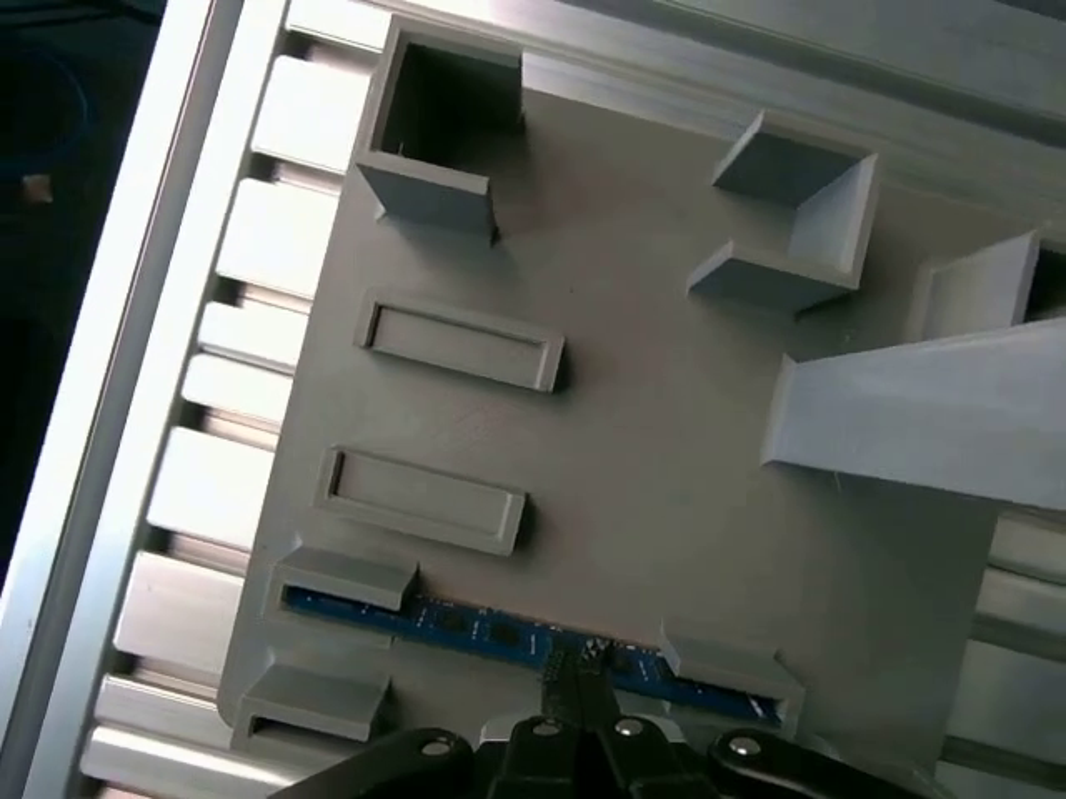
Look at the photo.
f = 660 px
Input: Could you tell me how long the grey holder block at (393, 495) is in the real world (cm)? Round it. Just the number.
Output: 6
Input: How wide is the grey holder block at (393, 495) from the gripper's point of view (cm)? Round it. Just the number.
Output: 2
